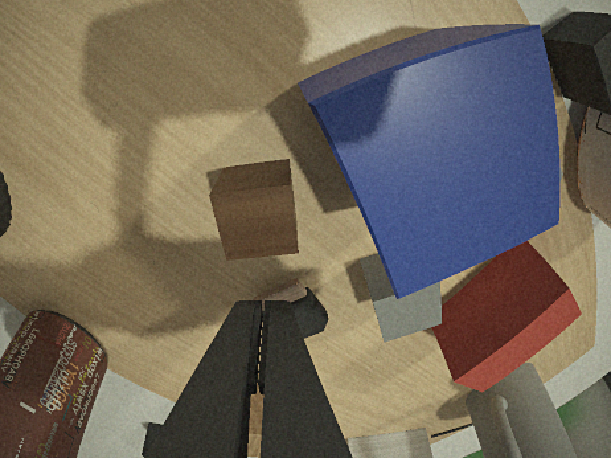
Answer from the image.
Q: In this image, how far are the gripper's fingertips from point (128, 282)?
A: Around 3 inches
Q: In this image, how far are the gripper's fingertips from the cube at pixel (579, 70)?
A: Around 6 inches
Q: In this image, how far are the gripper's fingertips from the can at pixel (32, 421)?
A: Around 5 inches
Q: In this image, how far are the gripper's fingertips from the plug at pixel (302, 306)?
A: Around 1 inch
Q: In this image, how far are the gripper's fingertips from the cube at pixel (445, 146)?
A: Around 3 inches
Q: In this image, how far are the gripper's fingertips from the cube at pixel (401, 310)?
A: Around 2 inches
